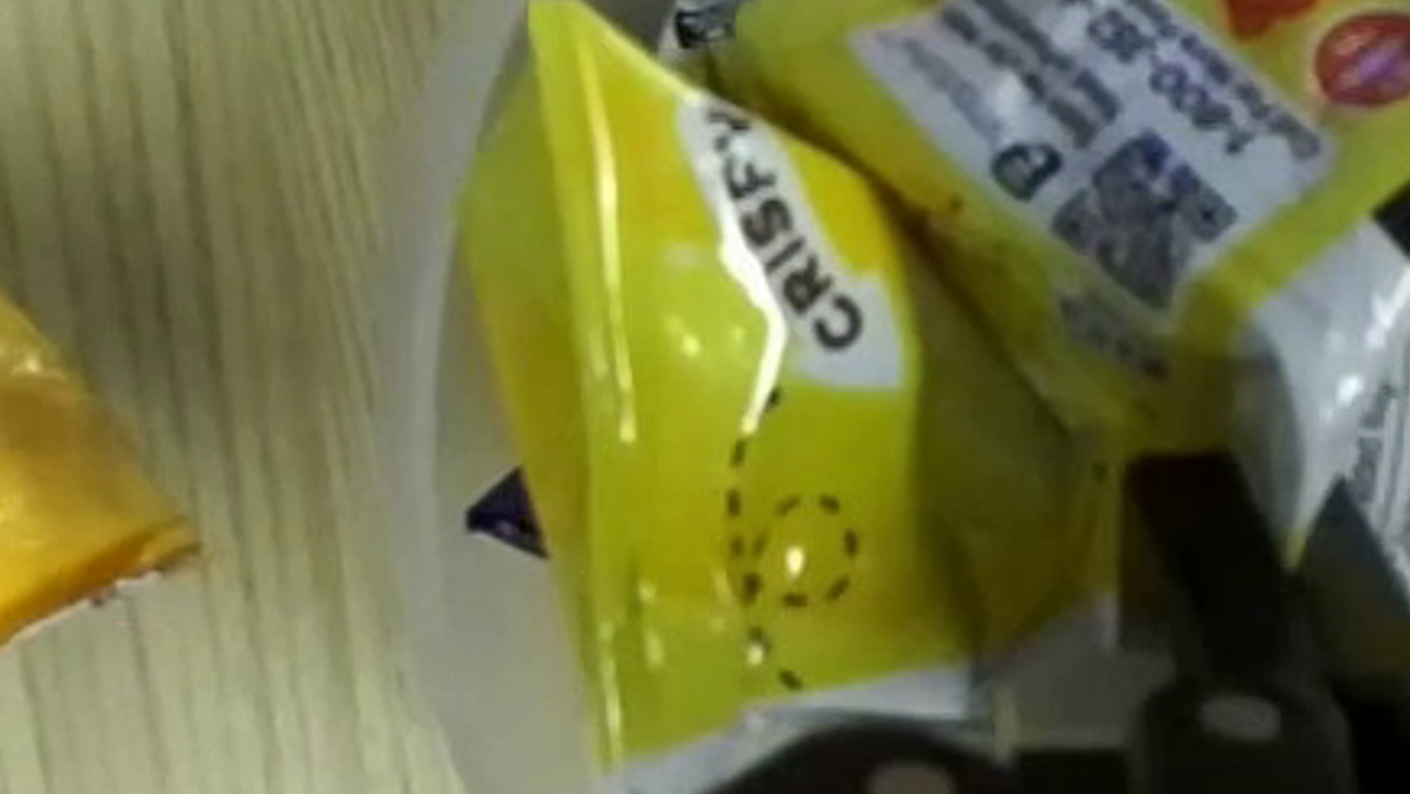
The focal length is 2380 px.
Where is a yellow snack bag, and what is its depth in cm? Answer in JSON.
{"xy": [824, 526], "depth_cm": 16.7}
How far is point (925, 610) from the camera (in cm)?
17.1
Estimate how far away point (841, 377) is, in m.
0.17
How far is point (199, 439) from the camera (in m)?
0.30
